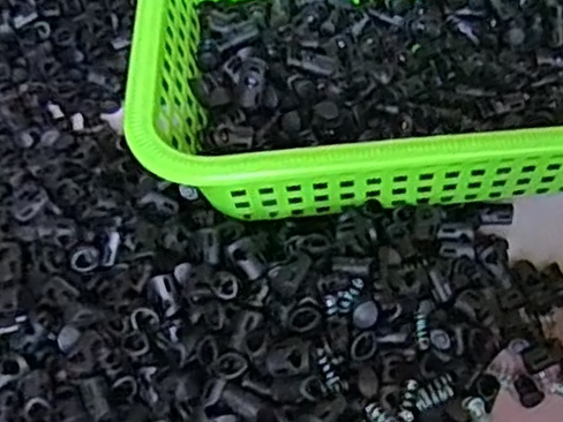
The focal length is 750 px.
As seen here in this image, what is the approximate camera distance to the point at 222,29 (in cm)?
43.3

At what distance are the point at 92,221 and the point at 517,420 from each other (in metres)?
0.229

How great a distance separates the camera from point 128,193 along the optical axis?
408 millimetres

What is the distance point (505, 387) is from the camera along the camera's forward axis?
34.1cm

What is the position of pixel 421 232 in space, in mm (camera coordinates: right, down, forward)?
(71, 11, 375)

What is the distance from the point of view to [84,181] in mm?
432

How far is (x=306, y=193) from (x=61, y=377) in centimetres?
13.7

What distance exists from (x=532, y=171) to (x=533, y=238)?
5.0cm

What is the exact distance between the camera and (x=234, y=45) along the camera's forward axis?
42.5 centimetres

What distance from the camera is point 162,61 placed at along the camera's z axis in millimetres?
392

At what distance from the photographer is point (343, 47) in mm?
441

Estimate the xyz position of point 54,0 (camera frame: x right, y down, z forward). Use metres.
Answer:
(-0.152, -0.145, 0.550)

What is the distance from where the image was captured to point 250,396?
322mm

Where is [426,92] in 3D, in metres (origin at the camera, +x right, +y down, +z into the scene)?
(0.086, -0.070, 0.437)

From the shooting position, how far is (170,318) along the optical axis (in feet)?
1.175

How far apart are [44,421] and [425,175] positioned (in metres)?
0.203

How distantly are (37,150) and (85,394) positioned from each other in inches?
6.93
